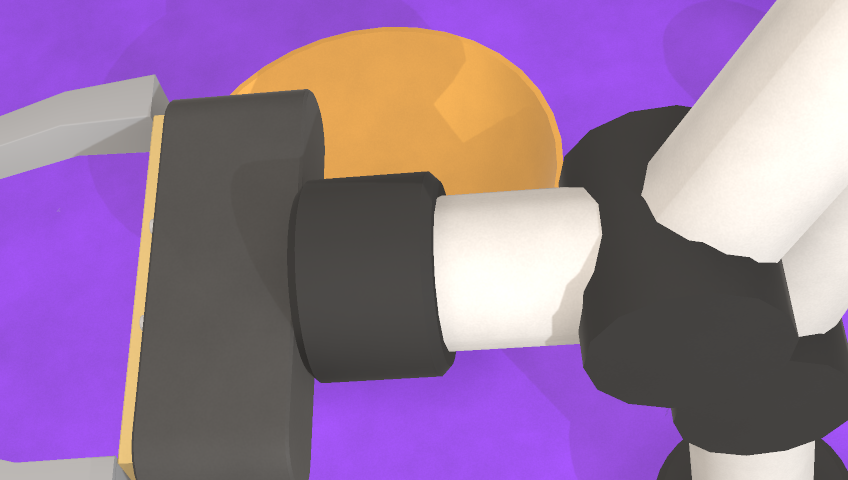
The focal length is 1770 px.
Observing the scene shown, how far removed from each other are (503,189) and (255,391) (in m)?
0.362

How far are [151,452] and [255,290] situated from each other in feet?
0.191

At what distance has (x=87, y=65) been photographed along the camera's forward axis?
3.195ft

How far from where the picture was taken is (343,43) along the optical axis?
0.888 meters

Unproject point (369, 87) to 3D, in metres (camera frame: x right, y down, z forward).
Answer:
(-0.028, -0.077, 0.897)

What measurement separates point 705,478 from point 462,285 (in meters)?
0.202

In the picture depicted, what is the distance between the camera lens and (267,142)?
1.846ft

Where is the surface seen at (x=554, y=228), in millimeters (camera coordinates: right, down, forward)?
(38, -3, 521)

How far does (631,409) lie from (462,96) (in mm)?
186

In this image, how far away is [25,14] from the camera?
1004 millimetres

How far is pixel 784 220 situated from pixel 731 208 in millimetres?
15

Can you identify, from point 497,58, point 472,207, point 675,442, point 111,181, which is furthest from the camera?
point 111,181

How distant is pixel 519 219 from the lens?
525mm

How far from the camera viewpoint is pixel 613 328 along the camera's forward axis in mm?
504

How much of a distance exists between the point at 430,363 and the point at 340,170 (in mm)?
376

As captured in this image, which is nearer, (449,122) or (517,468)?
(517,468)

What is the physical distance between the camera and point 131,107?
0.584 meters

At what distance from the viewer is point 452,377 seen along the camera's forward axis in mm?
823

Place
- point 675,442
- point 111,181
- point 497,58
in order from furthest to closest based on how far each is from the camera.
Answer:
point 111,181, point 497,58, point 675,442

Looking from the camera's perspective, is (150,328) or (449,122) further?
(449,122)

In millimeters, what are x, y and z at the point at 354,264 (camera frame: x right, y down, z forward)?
(-20, 7, 519)

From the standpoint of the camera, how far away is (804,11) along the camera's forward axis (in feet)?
1.521
